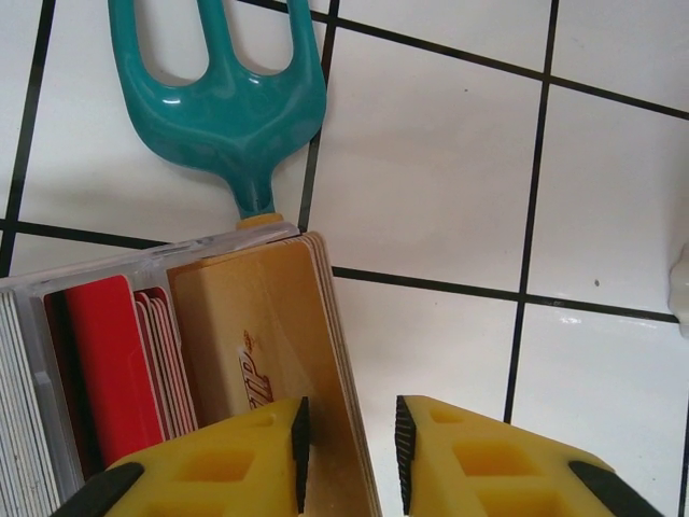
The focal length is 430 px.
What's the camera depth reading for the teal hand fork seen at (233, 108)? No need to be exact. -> approx. 15 cm
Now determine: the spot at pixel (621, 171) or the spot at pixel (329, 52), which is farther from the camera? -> the spot at pixel (621, 171)
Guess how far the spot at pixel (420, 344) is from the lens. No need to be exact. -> approx. 18 cm
